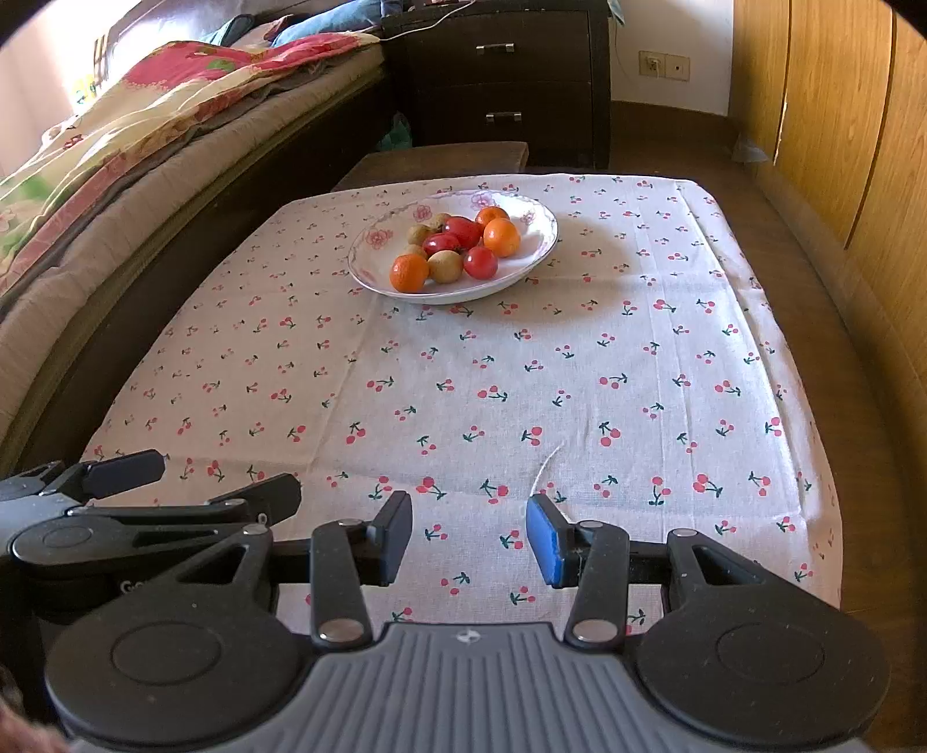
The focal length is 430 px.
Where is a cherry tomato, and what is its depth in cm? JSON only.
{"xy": [442, 241], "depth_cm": 35.2}
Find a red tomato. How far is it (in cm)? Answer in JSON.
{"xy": [481, 262], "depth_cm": 33.1}
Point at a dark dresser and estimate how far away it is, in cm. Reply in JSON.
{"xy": [503, 72], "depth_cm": 83.7}
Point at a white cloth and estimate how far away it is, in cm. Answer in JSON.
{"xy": [645, 333], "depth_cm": 29.4}
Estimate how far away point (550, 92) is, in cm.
86.1
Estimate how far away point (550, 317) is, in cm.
31.8
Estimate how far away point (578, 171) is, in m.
1.020
